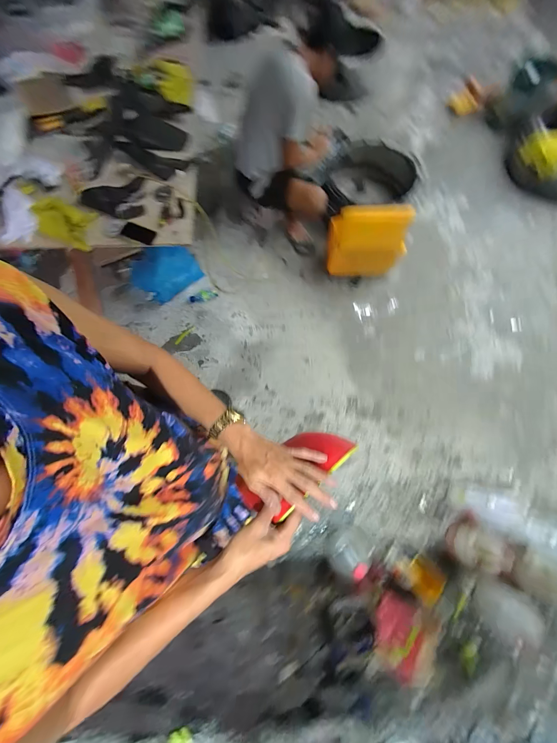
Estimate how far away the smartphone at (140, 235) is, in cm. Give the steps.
Edges: (122, 227), (154, 239)
True span parallel to the image plane ≈ 16.3 cm
Apparent span = √((154 - 122)² + (239 - 227)²) = 34 px
Focal length ≈ 270 px
Depth = focal length · true span / apparent span = 270 · 16.3 / 34 = 129.4 cm
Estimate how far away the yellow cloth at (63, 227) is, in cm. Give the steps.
Edges: (31, 207), (88, 232)
True span parallel to the image plane ≈ 29.3 cm
Apparent span = √((88 - 31)² + (232 - 207)²) = 62 px
Depth = focal length · true span / apparent span = 270 · 29.3 / 62 = 127.6 cm
